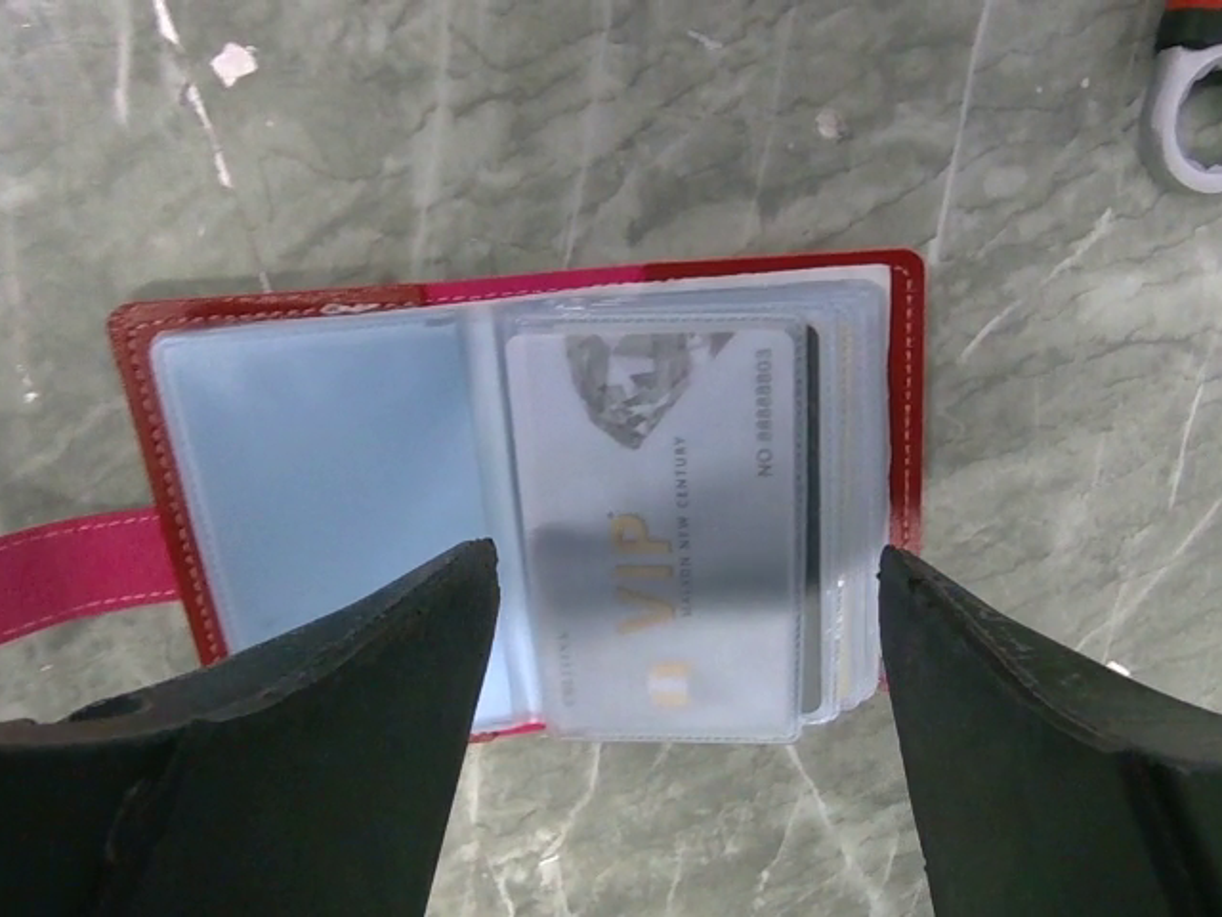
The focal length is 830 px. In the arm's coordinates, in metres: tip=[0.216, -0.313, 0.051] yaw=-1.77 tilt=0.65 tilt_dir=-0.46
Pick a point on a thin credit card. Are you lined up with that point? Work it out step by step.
Thin credit card: at (657, 409)
Where the gripper would land if it went straight down: (672, 527)
Gap right in the picture: about -0.003 m
Gap up in the picture: about 0.024 m
Picture right, in the arm's axes = (cos(yaw), sin(yaw)) = (cos(-1.77), sin(-1.77)) = (-0.198, -0.980)
Picture up, in the arm's axes = (-sin(yaw), cos(yaw)) = (0.980, -0.198)
Move = gap right * picture right + gap up * picture up = -0.003 * (-0.198, -0.980) + 0.024 * (0.980, -0.198) = (0.024, -0.002) m
New position = tip + move = (0.216, -0.313) + (0.024, -0.002) = (0.240, -0.315) m
Length of the move = sqrt(0.024^2 + (-0.002)^2) = 0.024 m
Lined up (within 0.02 m)? 0.024 >= 0.02, so no
